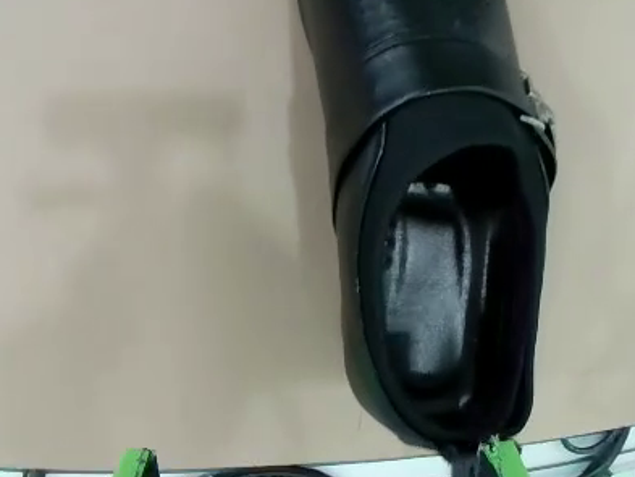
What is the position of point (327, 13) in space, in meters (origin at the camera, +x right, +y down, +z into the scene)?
(0.004, -0.081, 0.200)

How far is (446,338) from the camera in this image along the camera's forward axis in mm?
195

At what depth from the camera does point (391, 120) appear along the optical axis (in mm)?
168

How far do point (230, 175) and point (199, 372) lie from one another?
91 mm

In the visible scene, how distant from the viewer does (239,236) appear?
0.824ft

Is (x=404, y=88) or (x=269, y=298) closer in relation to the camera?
(x=404, y=88)

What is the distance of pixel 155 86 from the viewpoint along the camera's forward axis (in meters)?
0.234

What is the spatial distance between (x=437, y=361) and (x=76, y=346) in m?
0.160

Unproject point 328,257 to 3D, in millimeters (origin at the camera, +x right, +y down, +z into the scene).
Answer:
(5, 8, 259)

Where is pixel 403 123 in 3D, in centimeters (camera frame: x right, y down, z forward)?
(2.5, -3.3, 16.6)

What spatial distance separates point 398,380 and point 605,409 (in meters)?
0.189

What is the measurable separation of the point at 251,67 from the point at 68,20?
0.082m

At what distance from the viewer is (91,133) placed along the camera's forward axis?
0.233 meters

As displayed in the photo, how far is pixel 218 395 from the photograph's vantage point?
26.3cm

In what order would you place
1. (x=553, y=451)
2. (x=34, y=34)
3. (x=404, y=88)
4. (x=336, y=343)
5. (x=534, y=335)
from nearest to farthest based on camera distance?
(x=404, y=88)
(x=534, y=335)
(x=34, y=34)
(x=336, y=343)
(x=553, y=451)

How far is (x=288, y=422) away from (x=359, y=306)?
11.7 centimetres

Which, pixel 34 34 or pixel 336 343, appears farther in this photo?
pixel 336 343

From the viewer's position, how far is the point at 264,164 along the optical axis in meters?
0.247

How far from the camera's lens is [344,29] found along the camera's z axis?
0.629ft

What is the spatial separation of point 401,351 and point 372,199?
0.187 feet

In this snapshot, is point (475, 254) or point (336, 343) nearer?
point (475, 254)

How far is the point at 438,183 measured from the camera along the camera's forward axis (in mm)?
187

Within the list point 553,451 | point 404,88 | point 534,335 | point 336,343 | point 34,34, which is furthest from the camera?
point 553,451
